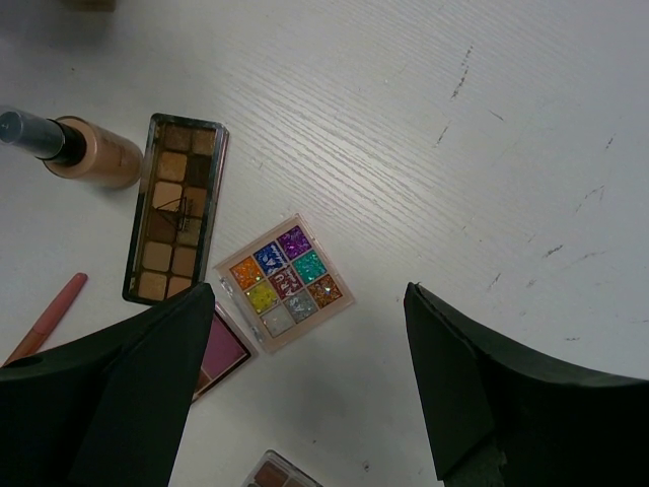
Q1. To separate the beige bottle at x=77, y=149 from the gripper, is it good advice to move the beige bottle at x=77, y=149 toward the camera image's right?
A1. no

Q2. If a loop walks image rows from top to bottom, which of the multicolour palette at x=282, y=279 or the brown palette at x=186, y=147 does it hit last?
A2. the multicolour palette

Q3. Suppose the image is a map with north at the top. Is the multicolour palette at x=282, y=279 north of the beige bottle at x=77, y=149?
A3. no

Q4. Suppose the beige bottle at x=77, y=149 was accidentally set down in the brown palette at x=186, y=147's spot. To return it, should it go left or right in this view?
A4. left

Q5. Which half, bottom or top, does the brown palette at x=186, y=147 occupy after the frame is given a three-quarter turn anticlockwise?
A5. top

